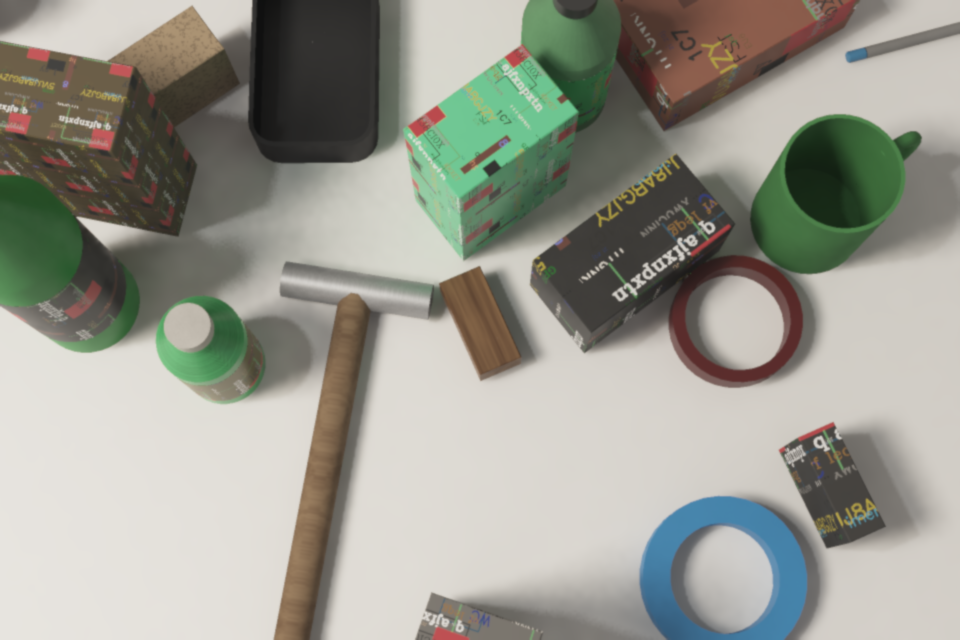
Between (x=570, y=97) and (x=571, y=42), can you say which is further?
(x=570, y=97)

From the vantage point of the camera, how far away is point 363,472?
3.303 feet

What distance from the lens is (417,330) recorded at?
1.03 meters

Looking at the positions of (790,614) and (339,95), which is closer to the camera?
(790,614)

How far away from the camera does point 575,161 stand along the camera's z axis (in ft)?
3.47

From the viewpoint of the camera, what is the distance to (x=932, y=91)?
3.504ft

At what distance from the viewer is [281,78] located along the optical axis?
1.07m

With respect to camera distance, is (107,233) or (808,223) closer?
(808,223)

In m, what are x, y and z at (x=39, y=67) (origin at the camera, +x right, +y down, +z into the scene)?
(-0.277, -0.159, 0.873)

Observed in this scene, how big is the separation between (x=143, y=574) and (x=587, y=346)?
35.7cm

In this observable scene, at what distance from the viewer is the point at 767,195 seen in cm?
98.2

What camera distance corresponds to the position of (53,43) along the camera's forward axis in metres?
1.08

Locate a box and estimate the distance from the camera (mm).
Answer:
[491, 151], 896 mm

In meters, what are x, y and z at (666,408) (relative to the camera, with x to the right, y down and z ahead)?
(0.136, 0.065, 1.015)

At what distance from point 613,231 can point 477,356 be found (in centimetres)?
13.3

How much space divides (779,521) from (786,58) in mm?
355

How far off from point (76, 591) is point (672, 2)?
0.61 m

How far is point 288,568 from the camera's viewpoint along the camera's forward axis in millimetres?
972
